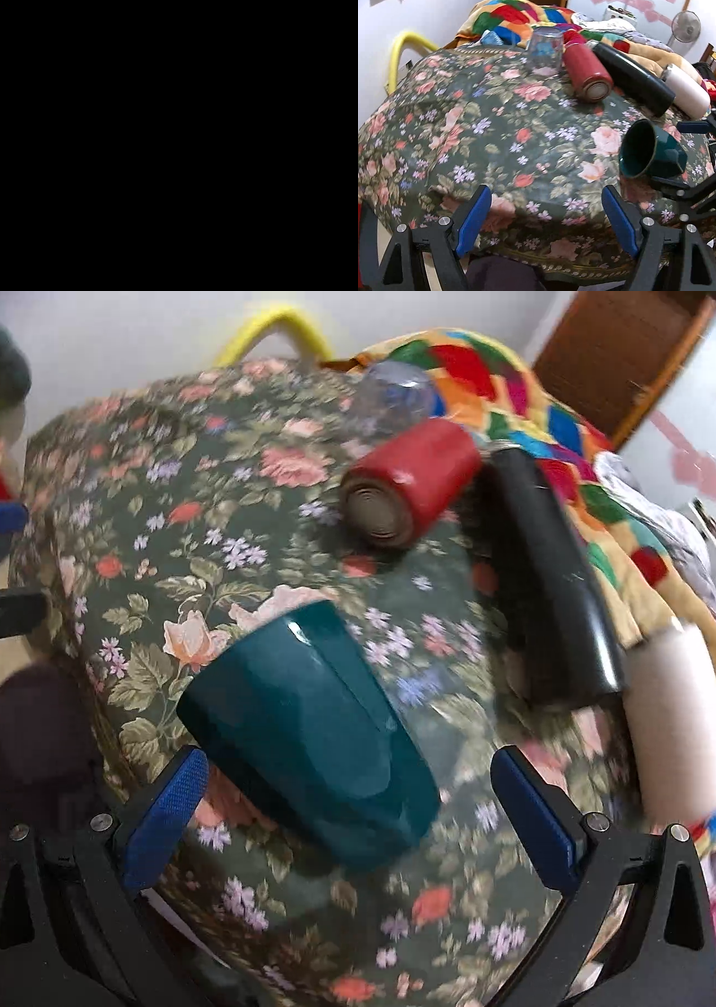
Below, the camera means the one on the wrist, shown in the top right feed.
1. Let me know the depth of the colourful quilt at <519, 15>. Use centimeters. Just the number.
56.6
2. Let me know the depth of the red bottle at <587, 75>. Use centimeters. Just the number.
21.6
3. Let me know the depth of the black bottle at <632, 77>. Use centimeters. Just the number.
24.8
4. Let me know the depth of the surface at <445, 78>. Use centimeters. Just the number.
31.2
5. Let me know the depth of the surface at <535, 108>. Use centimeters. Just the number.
24.6
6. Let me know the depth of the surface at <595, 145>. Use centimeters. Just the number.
21.5
